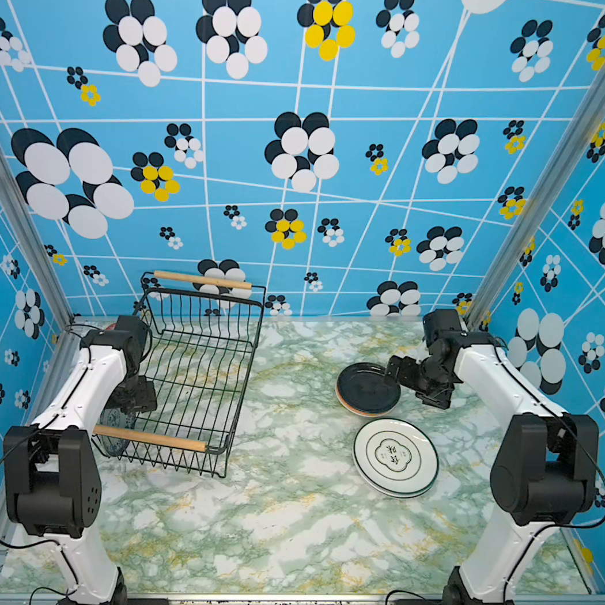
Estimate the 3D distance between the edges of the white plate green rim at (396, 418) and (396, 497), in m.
0.185
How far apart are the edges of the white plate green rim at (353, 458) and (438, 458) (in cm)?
18.3
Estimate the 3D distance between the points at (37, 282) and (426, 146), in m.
0.984
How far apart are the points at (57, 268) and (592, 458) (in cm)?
115.7
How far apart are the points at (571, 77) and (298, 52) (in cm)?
51.3
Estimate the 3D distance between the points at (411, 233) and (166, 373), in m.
0.710
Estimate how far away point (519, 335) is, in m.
1.070
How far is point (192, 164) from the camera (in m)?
0.923
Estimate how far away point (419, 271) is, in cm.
112.8
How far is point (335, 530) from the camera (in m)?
0.854
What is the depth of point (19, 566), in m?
0.815
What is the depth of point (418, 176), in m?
0.944
